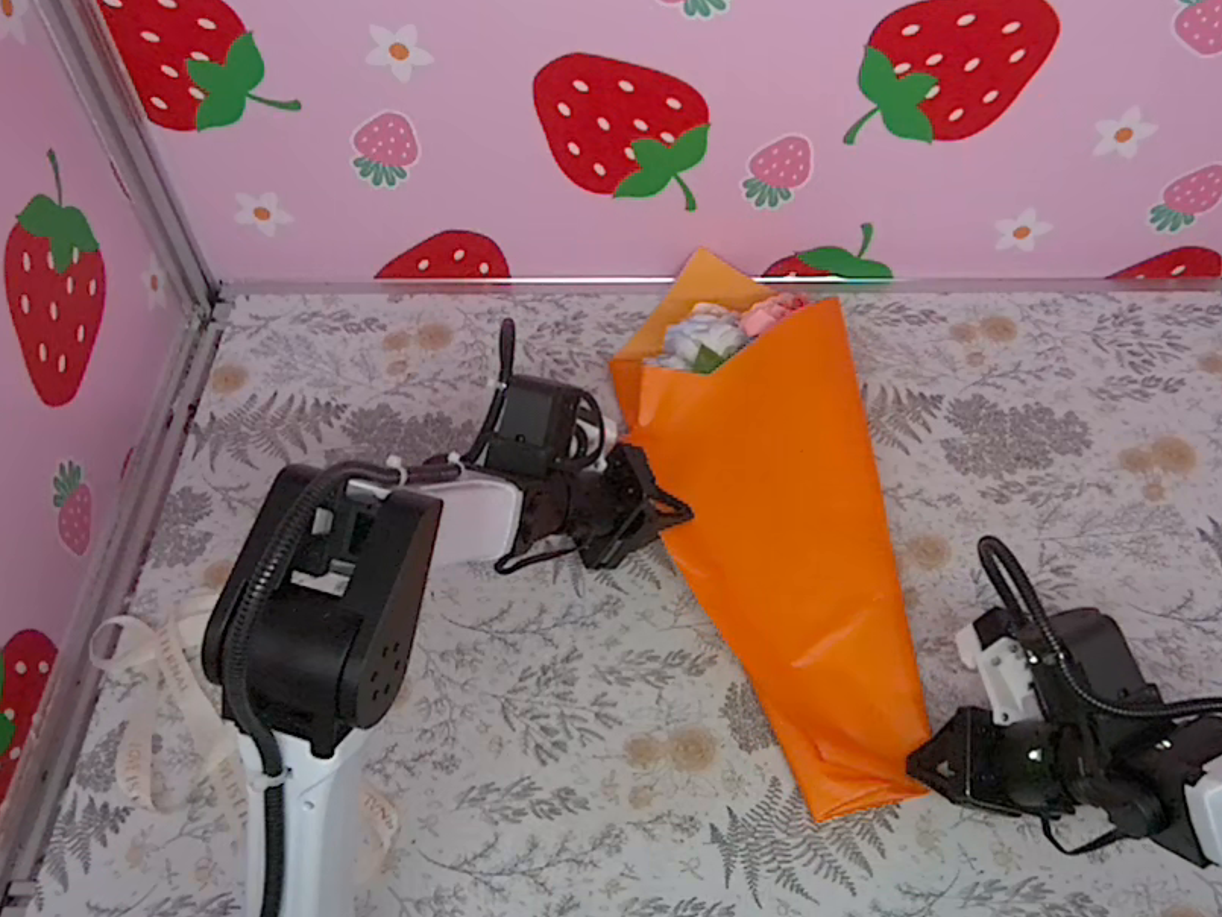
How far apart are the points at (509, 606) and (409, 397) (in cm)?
27.5
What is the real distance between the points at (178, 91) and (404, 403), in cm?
37.2
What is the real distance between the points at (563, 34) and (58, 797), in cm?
79.0
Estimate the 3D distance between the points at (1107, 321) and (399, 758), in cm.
85.5
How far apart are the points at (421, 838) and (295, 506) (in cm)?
38.6
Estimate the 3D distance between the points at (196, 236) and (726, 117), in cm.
59.4
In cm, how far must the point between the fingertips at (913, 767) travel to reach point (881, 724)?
4.1
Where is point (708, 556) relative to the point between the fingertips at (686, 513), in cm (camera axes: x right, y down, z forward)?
1.8, 3.4, -3.9
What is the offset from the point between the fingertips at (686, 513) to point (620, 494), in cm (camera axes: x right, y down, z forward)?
-5.8, -2.6, -8.2
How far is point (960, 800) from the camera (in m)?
0.784
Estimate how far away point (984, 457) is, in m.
1.101
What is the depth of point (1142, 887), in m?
0.838
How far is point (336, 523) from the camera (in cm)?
63.0
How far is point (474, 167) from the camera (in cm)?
116.7
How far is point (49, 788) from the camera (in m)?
0.911
